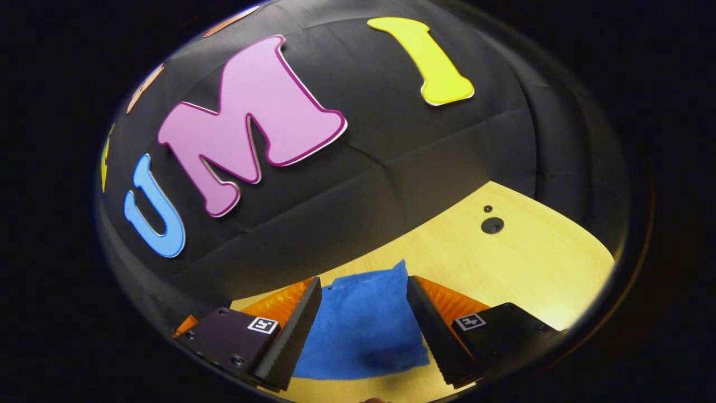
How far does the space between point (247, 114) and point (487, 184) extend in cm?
66.1

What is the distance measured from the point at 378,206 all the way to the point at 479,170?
32.7 cm

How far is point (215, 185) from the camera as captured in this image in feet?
0.935

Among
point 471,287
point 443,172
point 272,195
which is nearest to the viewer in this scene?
point 471,287

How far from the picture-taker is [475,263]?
287mm

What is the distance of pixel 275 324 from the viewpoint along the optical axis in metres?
0.064

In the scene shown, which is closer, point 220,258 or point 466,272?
point 466,272

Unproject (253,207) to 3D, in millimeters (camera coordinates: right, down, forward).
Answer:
(-225, 5, 335)

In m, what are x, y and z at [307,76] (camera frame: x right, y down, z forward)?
(-0.094, -0.267, 0.234)

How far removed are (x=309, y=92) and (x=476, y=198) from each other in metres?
0.518

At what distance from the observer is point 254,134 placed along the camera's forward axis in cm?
26.5

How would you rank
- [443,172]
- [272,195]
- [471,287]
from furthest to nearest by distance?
[443,172]
[272,195]
[471,287]

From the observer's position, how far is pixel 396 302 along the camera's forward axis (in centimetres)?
29.0

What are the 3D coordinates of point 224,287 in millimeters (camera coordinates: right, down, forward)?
(-485, 335, 439)

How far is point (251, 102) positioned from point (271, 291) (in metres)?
0.611

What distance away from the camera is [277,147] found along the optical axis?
0.946ft

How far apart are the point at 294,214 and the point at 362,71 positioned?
0.366 metres

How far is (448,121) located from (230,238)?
61.5cm

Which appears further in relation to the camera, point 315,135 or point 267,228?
point 267,228

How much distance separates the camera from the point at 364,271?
16.76 inches

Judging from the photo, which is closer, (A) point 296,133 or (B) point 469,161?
(A) point 296,133

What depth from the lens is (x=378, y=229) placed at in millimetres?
439

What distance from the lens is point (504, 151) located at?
16.04 inches
